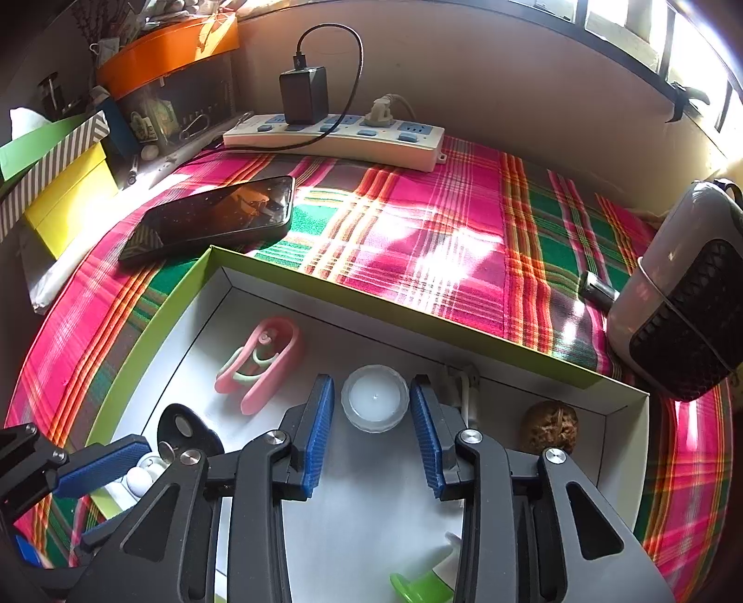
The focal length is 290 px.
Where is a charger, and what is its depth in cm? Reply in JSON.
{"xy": [304, 96], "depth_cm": 23.0}
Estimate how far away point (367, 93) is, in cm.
33.3
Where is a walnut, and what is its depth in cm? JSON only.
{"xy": [550, 427], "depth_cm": 9.6}
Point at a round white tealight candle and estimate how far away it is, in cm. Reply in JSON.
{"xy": [375, 397], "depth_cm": 10.9}
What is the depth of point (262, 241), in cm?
18.5
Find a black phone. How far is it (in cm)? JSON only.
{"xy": [212, 215], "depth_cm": 19.1}
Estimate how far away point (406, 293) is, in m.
0.161
